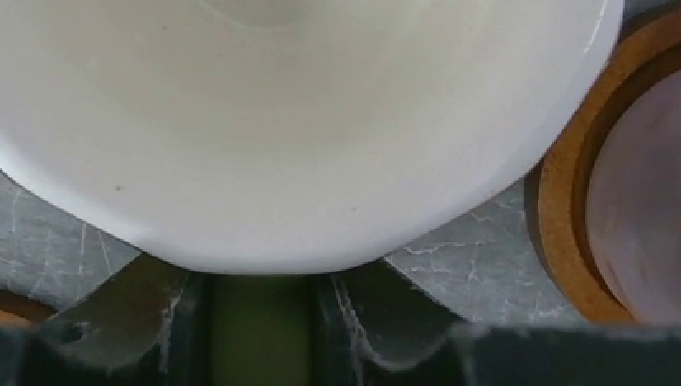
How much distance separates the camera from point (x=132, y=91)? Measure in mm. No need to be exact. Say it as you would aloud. ninety-four millimetres
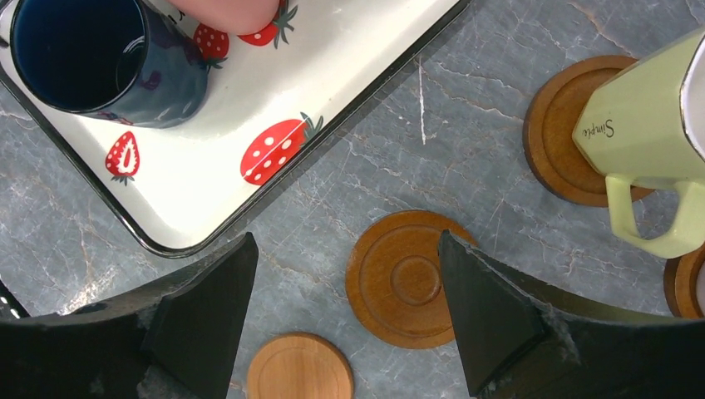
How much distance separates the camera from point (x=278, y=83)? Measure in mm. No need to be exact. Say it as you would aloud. two hundred ninety millimetres
